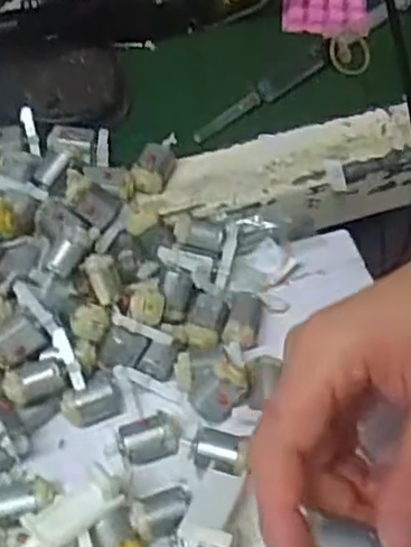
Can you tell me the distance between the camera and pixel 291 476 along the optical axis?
0.747 ft

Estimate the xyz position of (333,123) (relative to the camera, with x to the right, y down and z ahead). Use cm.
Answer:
(7.8, -9.1, 45.5)

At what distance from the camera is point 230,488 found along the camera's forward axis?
0.32 meters

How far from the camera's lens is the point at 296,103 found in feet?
1.58

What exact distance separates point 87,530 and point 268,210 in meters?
0.21

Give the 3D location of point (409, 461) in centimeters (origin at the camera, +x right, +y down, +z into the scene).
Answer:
(6.7, 6.2, 23.4)

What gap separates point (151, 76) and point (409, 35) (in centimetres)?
19.3

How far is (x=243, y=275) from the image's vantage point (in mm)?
400

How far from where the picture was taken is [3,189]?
0.41 metres

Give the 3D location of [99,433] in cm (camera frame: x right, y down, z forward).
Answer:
(-5.2, 7.8, 34.9)

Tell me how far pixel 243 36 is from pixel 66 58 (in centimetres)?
12.3

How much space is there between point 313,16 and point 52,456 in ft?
1.18

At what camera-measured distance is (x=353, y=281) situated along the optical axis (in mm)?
409

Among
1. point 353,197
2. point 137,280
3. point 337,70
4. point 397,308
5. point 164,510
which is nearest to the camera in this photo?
point 397,308

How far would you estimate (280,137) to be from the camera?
448mm

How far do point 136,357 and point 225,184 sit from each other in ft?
0.41

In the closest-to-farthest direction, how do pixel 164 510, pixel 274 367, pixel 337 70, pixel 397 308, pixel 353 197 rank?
pixel 397 308, pixel 164 510, pixel 274 367, pixel 353 197, pixel 337 70

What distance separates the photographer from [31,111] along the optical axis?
18.09 inches

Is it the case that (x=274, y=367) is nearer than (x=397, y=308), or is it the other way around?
(x=397, y=308)

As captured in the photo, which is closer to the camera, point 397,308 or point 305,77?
point 397,308

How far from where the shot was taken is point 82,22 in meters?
0.53

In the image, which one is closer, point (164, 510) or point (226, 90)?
point (164, 510)
